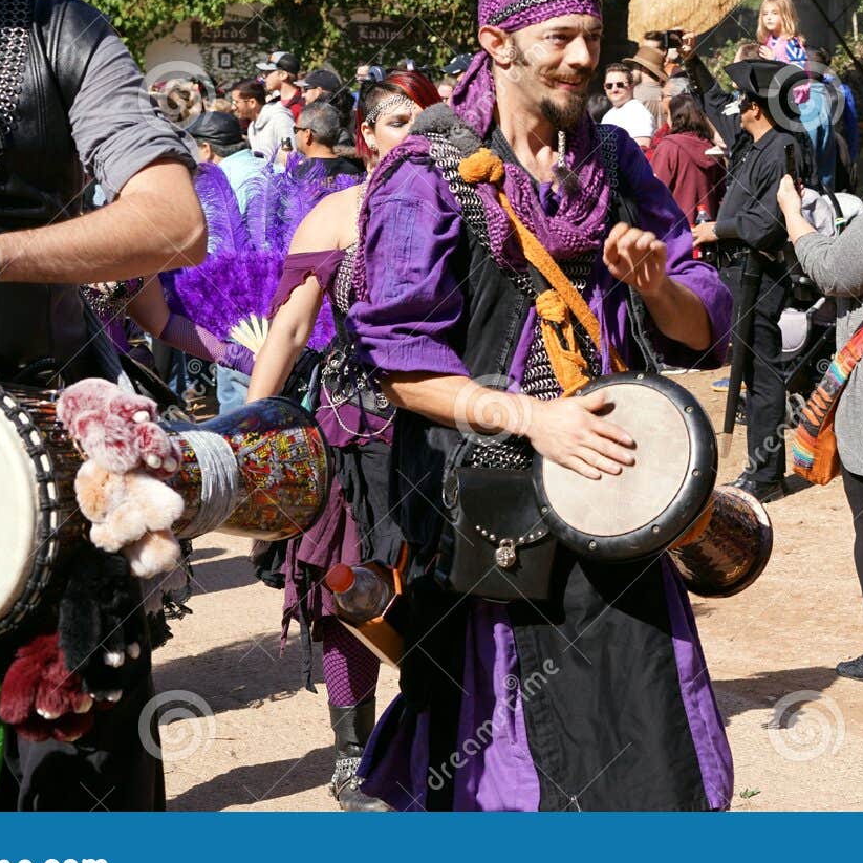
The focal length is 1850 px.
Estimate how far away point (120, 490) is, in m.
2.531
